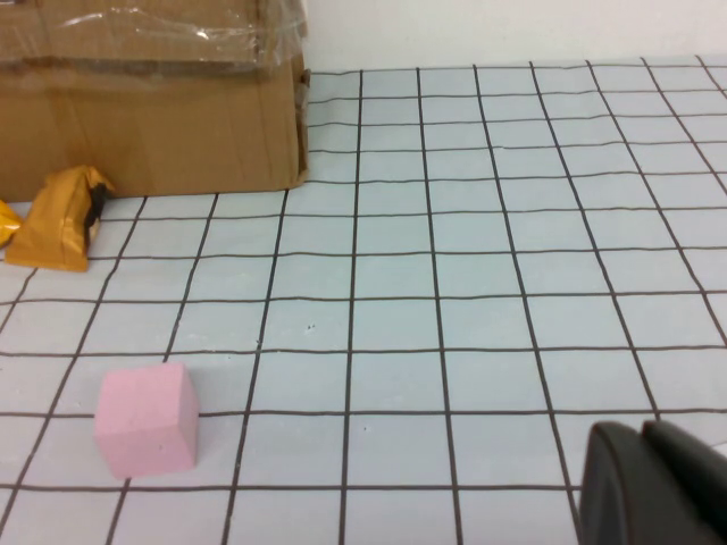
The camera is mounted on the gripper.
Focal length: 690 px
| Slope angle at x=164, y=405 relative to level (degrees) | 1 degree |
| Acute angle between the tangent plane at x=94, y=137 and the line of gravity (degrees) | 9 degrees |
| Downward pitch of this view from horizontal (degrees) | 42 degrees |
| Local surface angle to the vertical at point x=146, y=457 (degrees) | 1 degree |
